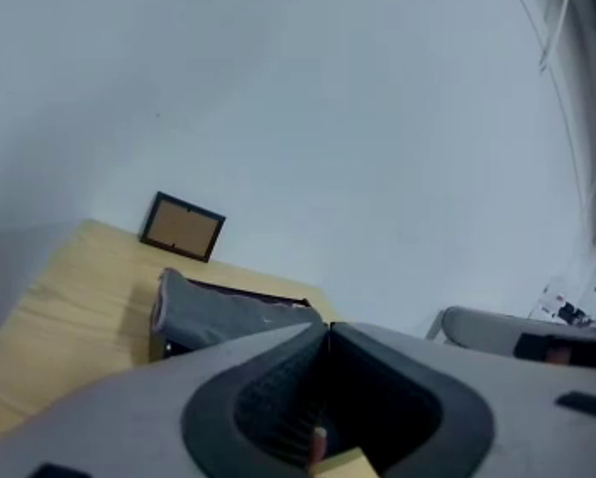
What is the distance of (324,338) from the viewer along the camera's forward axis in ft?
0.344

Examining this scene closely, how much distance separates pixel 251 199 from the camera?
0.559 meters

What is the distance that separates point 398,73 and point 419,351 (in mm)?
692

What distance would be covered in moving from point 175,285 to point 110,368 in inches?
4.82

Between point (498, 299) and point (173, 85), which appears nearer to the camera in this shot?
point (173, 85)

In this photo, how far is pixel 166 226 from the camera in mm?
506

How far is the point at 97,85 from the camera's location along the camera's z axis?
35.6 centimetres

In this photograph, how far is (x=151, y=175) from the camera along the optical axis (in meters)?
0.465

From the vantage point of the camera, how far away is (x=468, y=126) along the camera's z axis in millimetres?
706

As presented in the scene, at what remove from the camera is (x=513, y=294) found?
5.173ft

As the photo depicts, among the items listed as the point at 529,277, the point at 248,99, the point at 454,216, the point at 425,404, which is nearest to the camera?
the point at 425,404

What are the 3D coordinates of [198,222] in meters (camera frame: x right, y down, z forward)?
(-0.210, -0.030, 0.530)

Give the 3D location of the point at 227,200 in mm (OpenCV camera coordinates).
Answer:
(-153, -80, 542)

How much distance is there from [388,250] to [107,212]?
0.752 metres

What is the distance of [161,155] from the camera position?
1.496ft

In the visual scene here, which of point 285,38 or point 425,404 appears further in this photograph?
point 285,38

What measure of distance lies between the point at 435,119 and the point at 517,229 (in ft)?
3.442

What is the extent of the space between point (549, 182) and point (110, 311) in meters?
2.114

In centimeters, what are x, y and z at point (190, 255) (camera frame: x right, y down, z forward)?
(-23.3, 3.9, 54.4)

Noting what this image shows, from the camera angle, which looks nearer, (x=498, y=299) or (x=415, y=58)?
(x=415, y=58)

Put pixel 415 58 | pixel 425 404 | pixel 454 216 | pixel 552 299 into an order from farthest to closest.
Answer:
pixel 552 299 > pixel 454 216 > pixel 415 58 > pixel 425 404

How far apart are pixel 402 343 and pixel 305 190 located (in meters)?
0.532

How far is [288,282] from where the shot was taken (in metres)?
0.669
